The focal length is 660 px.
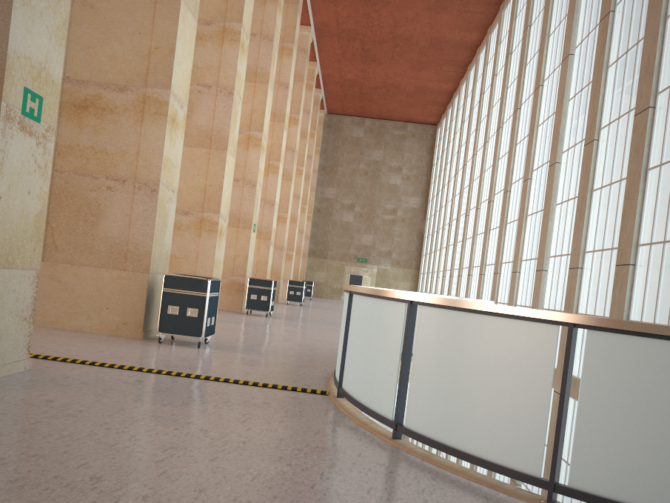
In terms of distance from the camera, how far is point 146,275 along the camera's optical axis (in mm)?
14585

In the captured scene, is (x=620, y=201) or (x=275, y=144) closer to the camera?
(x=620, y=201)

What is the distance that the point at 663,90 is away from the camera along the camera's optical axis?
569 inches

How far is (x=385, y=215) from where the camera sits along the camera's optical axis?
61.9m

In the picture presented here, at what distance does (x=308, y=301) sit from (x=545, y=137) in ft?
91.2

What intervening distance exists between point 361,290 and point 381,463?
9.92ft

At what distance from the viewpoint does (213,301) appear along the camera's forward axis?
48.3ft

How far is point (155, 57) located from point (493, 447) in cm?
1186

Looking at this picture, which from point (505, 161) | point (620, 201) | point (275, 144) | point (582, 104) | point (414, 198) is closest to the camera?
point (620, 201)

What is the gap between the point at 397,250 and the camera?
203 feet

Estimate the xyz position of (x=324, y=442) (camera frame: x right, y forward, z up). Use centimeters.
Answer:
(-12, 723, -214)

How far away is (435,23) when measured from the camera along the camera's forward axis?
38.9 m

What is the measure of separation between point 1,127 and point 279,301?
33.8 m

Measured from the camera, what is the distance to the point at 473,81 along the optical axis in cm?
4221

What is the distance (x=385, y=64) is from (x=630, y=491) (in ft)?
145

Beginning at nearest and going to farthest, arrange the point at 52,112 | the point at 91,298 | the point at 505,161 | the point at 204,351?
the point at 52,112 → the point at 204,351 → the point at 91,298 → the point at 505,161

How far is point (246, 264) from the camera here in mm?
27786

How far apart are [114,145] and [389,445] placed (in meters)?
10.3

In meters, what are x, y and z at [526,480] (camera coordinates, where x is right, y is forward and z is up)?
(1.81, 6.10, -2.16)

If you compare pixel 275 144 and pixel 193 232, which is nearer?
pixel 193 232

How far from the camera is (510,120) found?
3011 cm

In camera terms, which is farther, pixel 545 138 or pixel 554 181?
pixel 545 138

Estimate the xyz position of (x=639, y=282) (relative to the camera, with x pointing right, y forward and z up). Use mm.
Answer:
(6627, 14367, -684)
